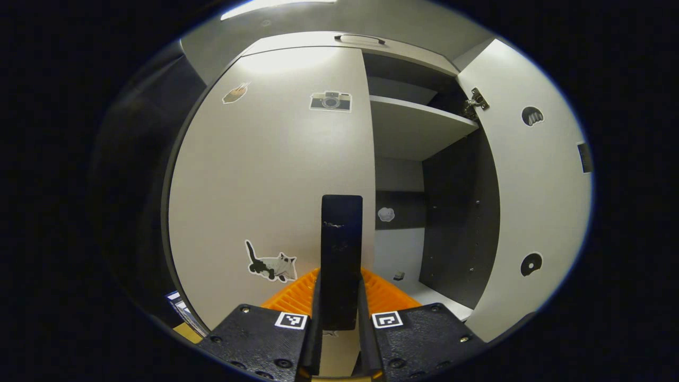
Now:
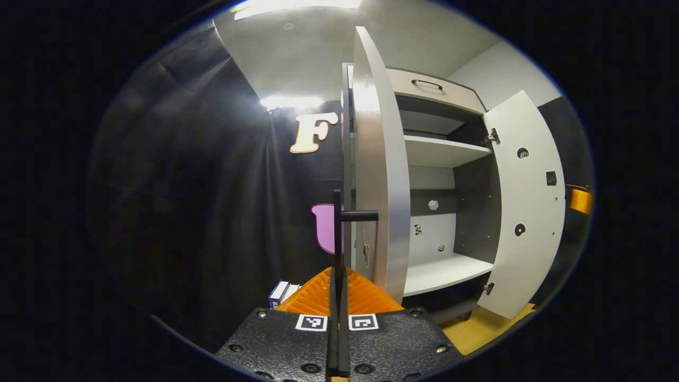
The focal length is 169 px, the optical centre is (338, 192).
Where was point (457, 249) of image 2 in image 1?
[424, 278]
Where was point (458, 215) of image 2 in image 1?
[427, 230]
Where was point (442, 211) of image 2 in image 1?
[404, 225]
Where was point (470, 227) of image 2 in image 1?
[444, 251]
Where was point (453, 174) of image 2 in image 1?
[422, 170]
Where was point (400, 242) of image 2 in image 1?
moved
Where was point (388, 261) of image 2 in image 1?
moved
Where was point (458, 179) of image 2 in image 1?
[427, 177]
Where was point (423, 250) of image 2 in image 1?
hidden
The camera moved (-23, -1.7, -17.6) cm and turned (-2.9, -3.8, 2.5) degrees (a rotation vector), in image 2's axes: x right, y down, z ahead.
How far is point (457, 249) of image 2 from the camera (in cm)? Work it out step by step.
Match in image 1: (424, 278)
Lens distortion: too large to triangulate
Depth ≈ 59.8 cm
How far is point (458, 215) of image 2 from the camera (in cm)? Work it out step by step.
Match in image 1: (427, 230)
Lens distortion: too large to triangulate
Depth ≈ 61.7 cm
